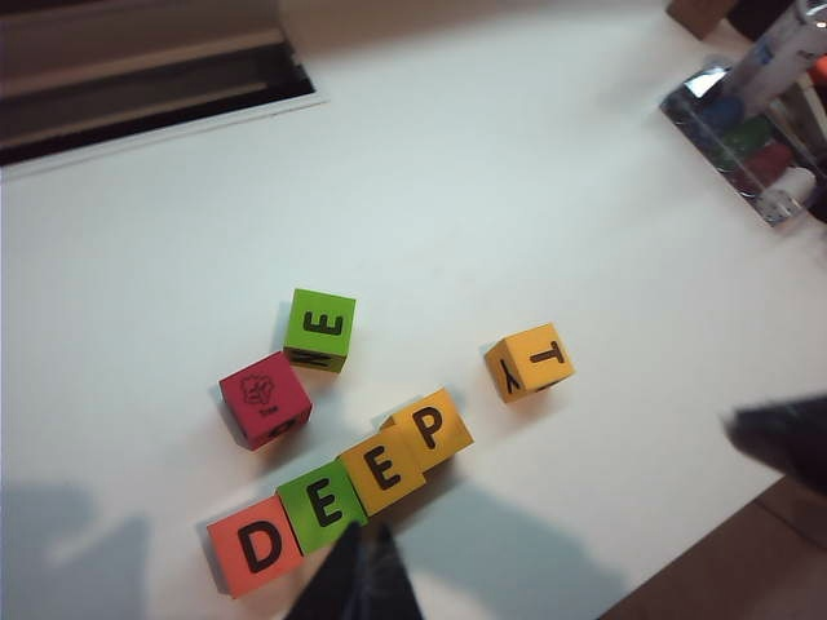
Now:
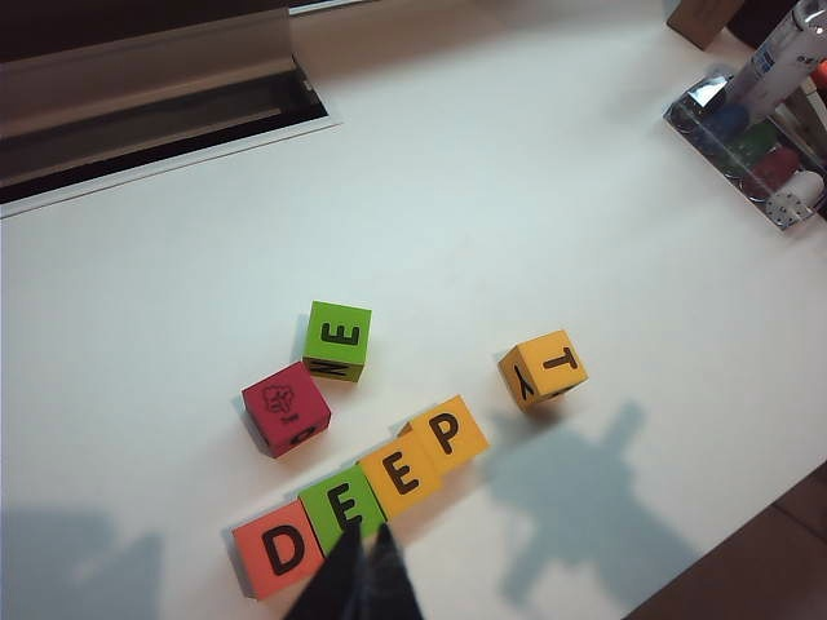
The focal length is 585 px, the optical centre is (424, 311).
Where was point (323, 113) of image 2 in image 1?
[311, 89]
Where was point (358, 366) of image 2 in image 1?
[341, 357]
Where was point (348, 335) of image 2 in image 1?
[331, 324]
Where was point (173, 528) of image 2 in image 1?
[146, 520]
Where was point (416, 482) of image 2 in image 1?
[398, 477]
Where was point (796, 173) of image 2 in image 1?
[788, 169]
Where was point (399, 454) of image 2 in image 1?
[381, 448]
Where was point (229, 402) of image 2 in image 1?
[206, 391]
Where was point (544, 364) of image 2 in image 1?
[531, 358]
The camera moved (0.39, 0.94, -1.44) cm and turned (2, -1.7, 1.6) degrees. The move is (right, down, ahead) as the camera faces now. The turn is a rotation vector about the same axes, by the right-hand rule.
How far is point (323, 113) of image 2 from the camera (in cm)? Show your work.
Match in image 1: (311, 89)
Lens distortion: small
Corrected for the turn = (311, 89) rotated by (-2, 1.7, -1.6) degrees = (324, 116)
Parallax in y = 116 − 113 = 3 px, too small to triangulate
Estimated depth ≈ 63.9 cm
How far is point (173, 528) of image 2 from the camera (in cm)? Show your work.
Match in image 1: (146, 520)
Lens distortion: small
Corrected for the turn = (146, 520) rotated by (-2, 1.7, -1.6) degrees = (170, 548)
Parallax in y = 548 − 528 = 20 px
Pixels from centre = 548 − 311 = 237 px
Depth = (focal length × move down − pixels from centre × move ahead) / parallax = (585 × 0.94 − 237 × (-1.44)) / 20 = (549.9 − (-341.28)) / 20 = 891.18 / 20 = 44.6 cm
